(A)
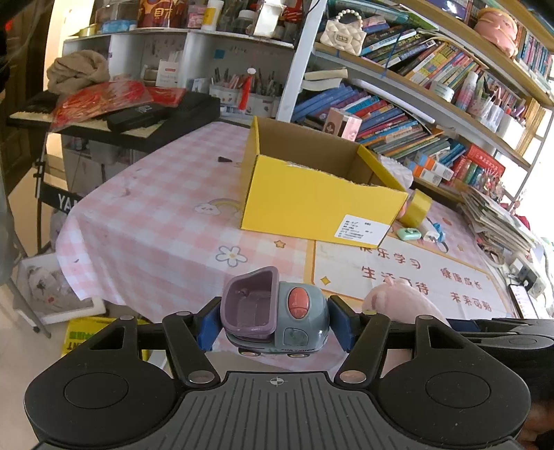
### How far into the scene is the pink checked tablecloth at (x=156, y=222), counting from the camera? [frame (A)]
0.337 m.

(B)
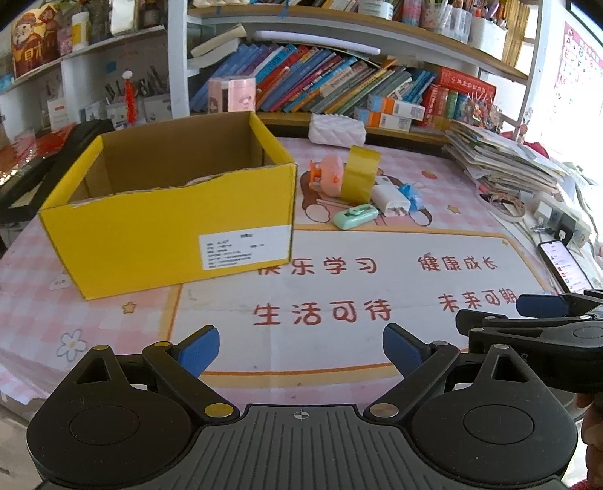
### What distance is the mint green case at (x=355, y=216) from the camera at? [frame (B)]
0.365 m.

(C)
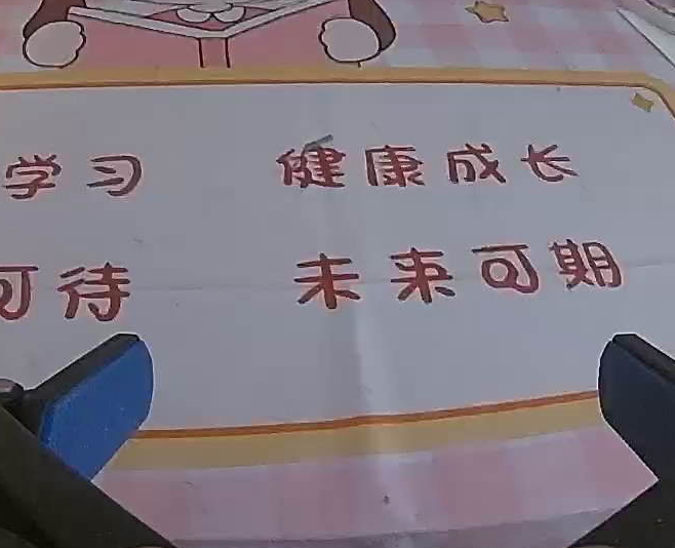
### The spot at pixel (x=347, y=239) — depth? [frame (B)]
0.351 m.

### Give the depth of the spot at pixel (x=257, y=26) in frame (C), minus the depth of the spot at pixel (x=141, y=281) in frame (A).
0.055 m.

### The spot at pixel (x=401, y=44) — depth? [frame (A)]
0.575 m.

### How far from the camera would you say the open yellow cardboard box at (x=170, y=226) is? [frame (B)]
0.224 m.

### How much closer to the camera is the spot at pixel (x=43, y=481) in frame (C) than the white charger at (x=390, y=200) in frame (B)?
0.313 m.

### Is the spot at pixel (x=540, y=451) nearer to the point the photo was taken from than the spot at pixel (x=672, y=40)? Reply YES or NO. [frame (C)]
YES.

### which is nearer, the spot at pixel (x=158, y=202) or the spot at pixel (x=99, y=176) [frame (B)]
The spot at pixel (x=158, y=202).

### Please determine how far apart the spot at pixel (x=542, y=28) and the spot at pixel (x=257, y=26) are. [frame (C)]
0.171 m.

